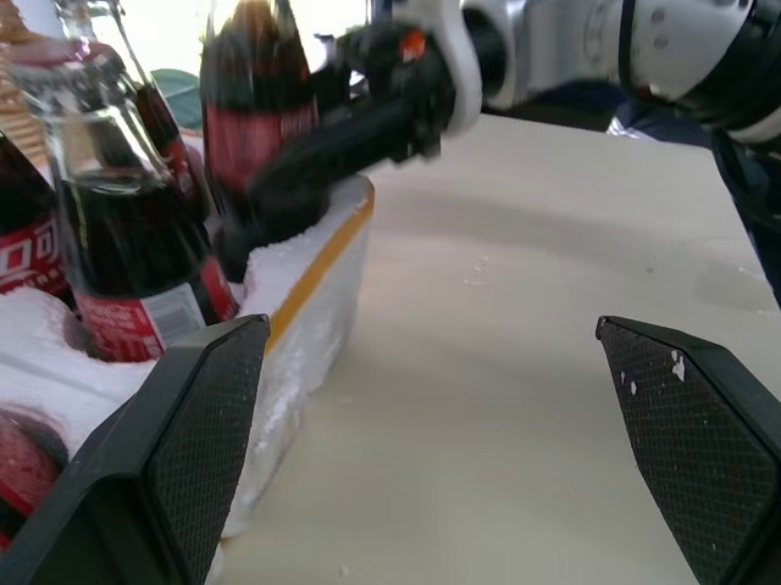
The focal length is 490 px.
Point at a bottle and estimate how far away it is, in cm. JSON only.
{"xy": [256, 79], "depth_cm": 18.9}
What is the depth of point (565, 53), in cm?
23.1
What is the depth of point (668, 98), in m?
0.232
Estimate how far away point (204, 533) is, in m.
0.069
